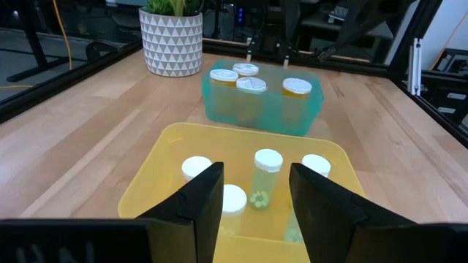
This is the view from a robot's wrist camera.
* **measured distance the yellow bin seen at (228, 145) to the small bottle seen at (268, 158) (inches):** 2.2
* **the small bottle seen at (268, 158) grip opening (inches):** 0.8
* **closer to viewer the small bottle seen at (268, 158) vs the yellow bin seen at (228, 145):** small bottle
